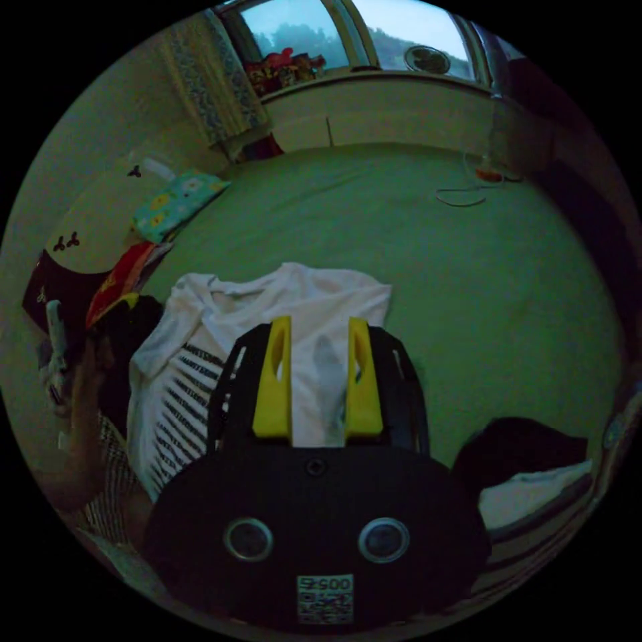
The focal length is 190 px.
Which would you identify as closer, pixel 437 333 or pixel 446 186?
pixel 437 333

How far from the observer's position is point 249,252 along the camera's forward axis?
0.457m

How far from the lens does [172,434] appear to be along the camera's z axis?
0.266 metres

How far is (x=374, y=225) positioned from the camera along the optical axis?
397mm

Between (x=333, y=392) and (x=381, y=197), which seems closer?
(x=333, y=392)

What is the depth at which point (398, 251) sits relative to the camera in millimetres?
339

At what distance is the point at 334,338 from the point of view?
26.8cm

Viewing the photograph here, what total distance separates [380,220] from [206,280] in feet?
1.484

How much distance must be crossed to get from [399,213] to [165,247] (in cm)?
100.3

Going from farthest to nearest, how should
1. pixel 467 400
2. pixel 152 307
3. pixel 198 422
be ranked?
1. pixel 152 307
2. pixel 198 422
3. pixel 467 400

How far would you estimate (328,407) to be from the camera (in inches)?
8.96

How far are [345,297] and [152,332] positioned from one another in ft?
1.628

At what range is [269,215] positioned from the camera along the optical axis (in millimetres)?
543

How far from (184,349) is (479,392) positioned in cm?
53.4

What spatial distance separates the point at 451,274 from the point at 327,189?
515 mm

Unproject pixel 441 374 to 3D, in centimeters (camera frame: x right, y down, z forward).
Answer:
(16.2, 6.4, 21.8)

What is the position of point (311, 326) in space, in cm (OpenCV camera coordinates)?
(-1.6, -0.2, 28.6)

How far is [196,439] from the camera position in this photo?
0.828 ft

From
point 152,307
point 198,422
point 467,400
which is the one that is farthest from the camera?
point 152,307

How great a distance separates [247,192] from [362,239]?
2.481 feet

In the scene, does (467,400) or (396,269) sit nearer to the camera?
(467,400)

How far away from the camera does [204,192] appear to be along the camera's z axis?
841 mm

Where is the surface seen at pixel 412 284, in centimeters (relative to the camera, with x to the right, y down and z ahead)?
(15.5, -7.4, 29.5)
